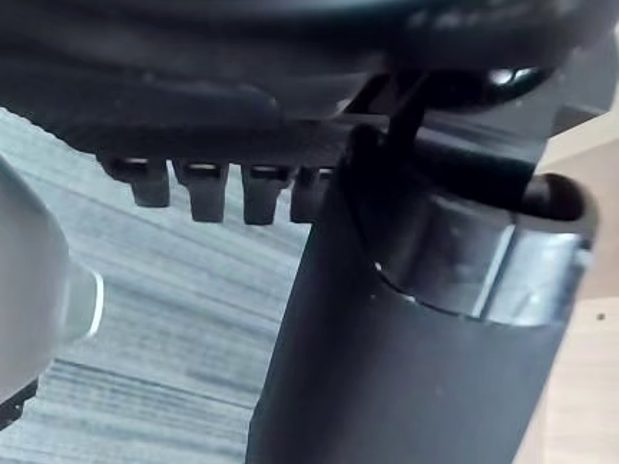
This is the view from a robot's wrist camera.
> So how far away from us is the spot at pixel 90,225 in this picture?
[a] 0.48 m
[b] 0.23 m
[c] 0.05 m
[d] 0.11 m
a
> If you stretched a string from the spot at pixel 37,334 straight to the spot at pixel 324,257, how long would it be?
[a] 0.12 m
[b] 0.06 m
a
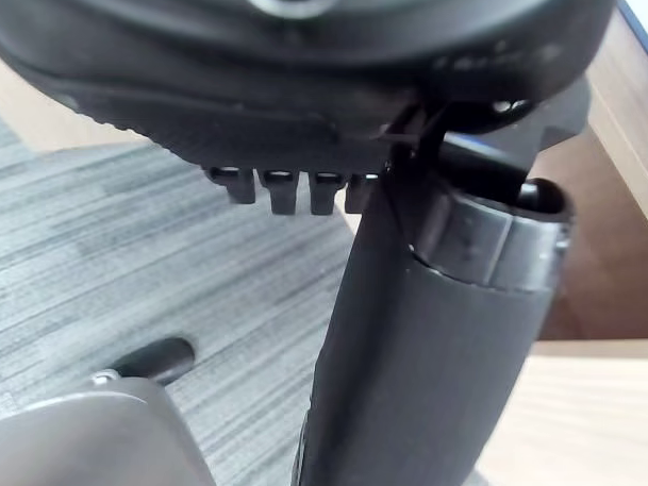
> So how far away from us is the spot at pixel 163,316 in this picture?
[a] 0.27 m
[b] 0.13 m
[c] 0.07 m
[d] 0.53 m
d
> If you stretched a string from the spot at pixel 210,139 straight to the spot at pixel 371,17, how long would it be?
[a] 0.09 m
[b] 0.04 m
b
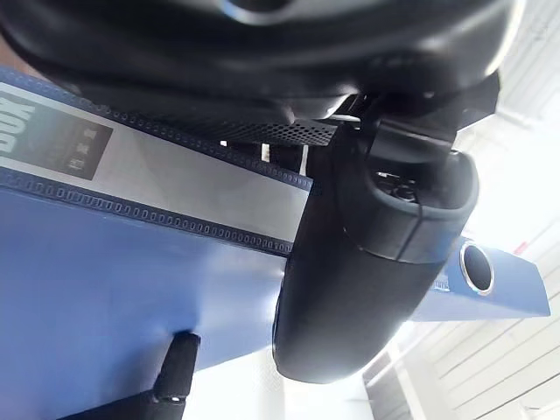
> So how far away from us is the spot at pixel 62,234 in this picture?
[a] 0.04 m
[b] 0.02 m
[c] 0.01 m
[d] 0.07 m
d
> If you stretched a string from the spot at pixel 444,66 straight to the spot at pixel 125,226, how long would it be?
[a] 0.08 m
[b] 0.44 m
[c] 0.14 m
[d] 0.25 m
a
